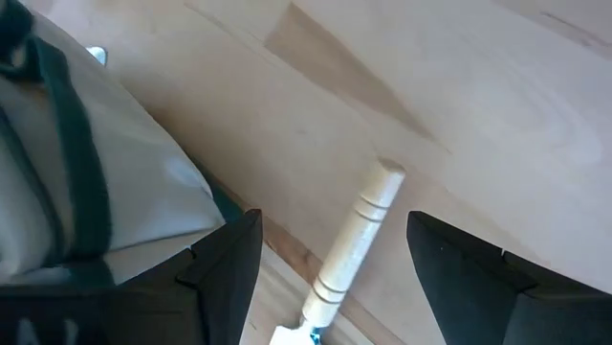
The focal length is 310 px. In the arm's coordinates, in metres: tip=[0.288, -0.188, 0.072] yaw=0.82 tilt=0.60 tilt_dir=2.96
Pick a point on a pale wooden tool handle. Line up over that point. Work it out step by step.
Pale wooden tool handle: pixel (356, 242)
Spot straight below the gripper: (361, 227)
Error right in the image ~ -0.003 m
Error up in the image ~ -0.008 m
Image right, in the arm's axes = (cos(yaw), sin(yaw)) = (cos(0.82), sin(0.82)) = (0.682, 0.731)
Image up, in the arm's axes = (-sin(yaw), cos(yaw)) = (-0.731, 0.682)
Move = error right * image right + error up * image up = -0.003 * (0.682, 0.731) + (-0.008) * (-0.731, 0.682) = (0.004, -0.008) m
Goal = tip + move = (0.288, -0.188) + (0.004, -0.008) = (0.292, -0.196) m
Distance to move = sqrt(0.004**2 + (-0.008)**2) = 0.009 m
Lined up to begin with (within 0.02 m)? 0.009 < 0.02, so yes
